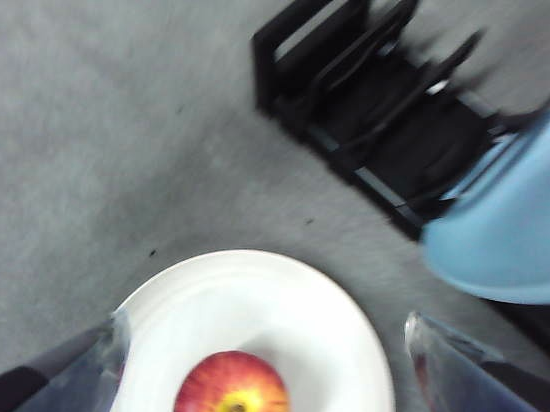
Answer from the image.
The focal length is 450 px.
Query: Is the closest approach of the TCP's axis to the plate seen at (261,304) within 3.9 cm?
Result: No.
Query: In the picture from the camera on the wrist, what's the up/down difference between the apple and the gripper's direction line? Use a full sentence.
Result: The vertical component of the apple's offset from the gripper axis, in the wrist image, is 9.9 cm down.
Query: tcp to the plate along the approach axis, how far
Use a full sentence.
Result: The fingertips would draw even with the plate after a forward move of 16.2 cm.
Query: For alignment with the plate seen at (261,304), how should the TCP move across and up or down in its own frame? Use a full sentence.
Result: Aligning the claw with the plate seen at (261,304) in the gripper frame takes 0.6 cm left and 8.5 cm down.
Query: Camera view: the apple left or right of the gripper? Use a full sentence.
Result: To grasp the apple, the jaws have to slide left.
